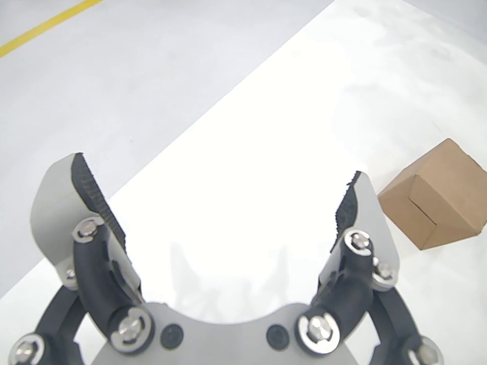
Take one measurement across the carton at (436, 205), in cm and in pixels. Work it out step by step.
Real span ≈ 11.1 cm
Edges: (406, 235), (478, 164)
Apparent span = √((478 - 406)² + (235 - 164)²) = 101 px
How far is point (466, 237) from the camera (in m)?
0.23
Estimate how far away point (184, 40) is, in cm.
139.7
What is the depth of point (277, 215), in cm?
30.0
